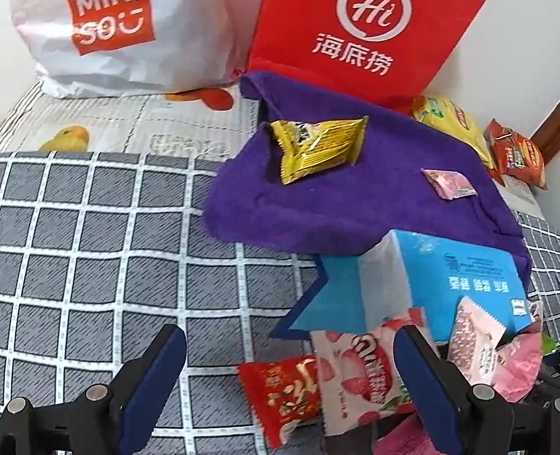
Question: Checking: how far is the spot at 271,283 from the spot at 325,84?
[1] 13.9 cm
[2] 7.4 cm
[3] 3.9 cm
[4] 26.1 cm
Answer: 4

Question: Checking: how far is the spot at 137,234 from the spot at 141,336?
[1] 14.2 cm
[2] 7.5 cm
Answer: 2

Question: Checking: how far is the spot at 424,101 from the spot at 275,359?
[1] 27.1 cm
[2] 64.1 cm
[3] 98.5 cm
[4] 41.7 cm
Answer: 4

